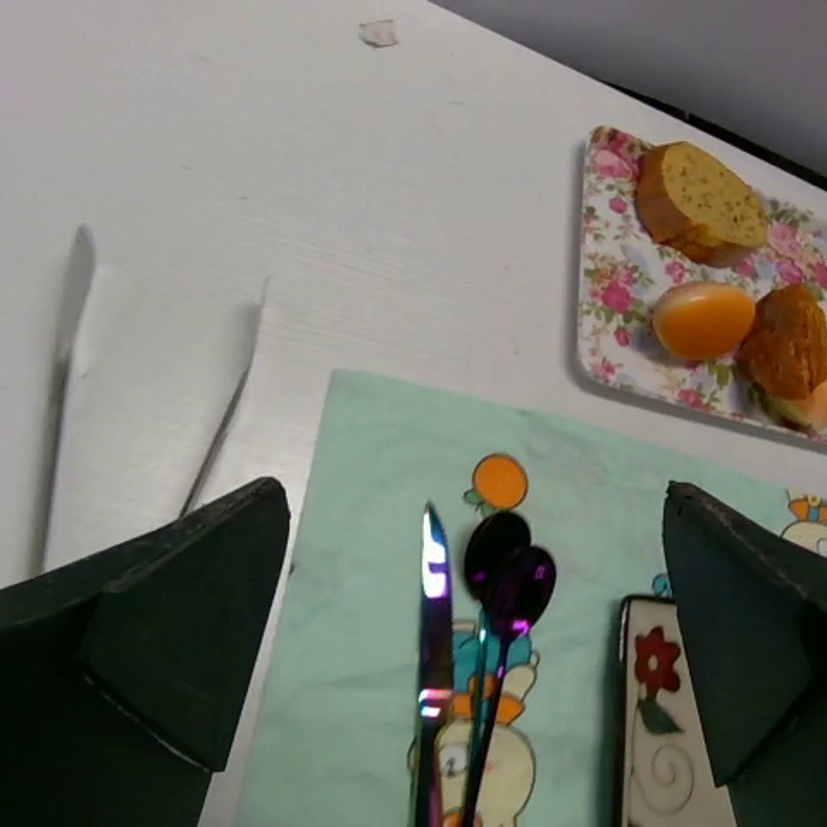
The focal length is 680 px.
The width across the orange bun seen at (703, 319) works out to 2.0 inches.
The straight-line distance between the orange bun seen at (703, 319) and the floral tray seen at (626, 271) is 2.8 inches.
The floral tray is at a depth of 19.5 inches.
